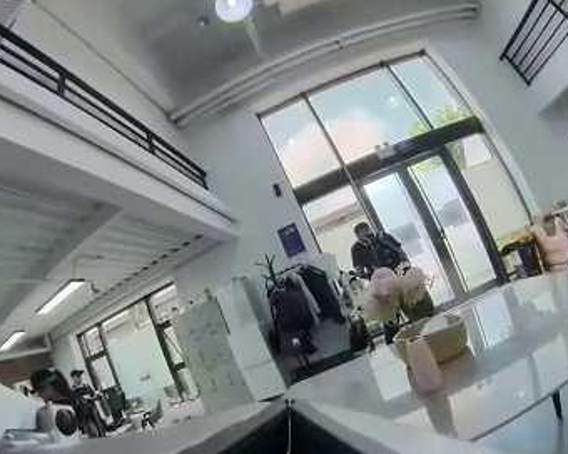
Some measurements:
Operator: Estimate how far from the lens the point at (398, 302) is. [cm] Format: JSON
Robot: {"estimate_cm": 51.7}
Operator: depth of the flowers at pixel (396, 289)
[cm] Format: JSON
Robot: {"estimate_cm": 50.9}
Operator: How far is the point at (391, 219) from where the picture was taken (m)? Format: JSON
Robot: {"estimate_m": 4.025}
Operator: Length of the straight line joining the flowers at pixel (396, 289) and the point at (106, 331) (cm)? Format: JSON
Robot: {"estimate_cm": 634.5}
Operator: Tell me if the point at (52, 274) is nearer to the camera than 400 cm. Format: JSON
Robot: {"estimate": true}
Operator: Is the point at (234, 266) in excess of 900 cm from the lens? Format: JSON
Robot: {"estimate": false}
